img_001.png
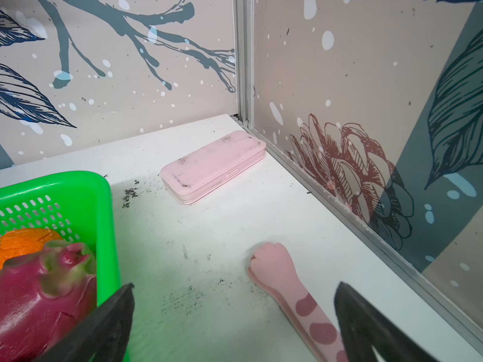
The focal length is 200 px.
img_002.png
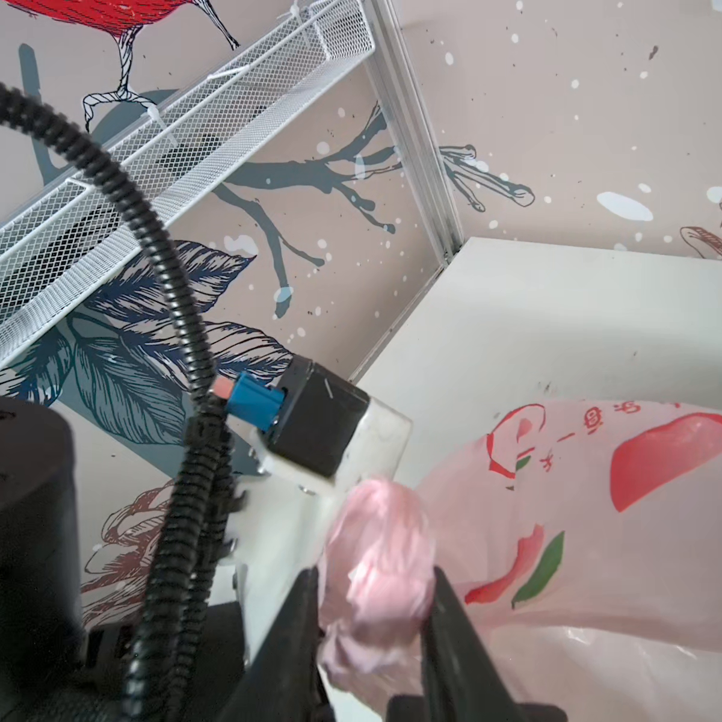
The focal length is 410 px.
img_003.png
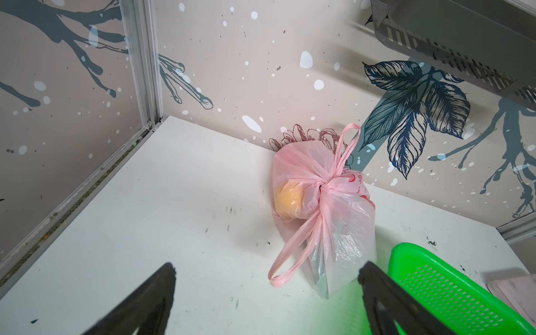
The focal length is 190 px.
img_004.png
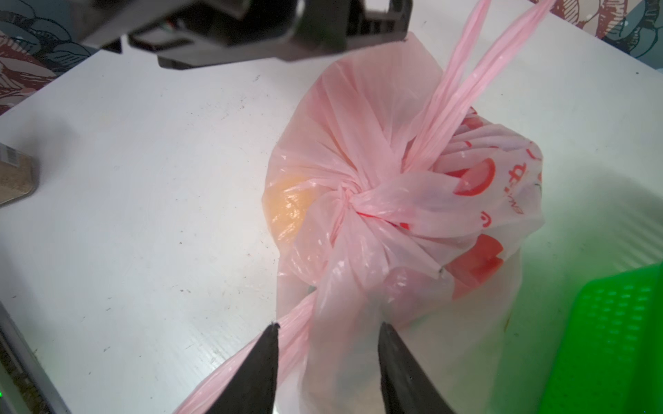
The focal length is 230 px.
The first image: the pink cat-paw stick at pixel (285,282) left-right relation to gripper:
right
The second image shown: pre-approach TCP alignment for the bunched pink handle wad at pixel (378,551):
right: 3 millimetres; up: 14 millimetres
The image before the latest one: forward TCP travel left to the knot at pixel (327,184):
248 millimetres
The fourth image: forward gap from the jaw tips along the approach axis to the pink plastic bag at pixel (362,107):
104 millimetres
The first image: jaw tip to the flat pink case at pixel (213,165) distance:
279 millimetres
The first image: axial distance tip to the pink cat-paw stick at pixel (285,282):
74 millimetres
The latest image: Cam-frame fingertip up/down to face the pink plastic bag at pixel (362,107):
up
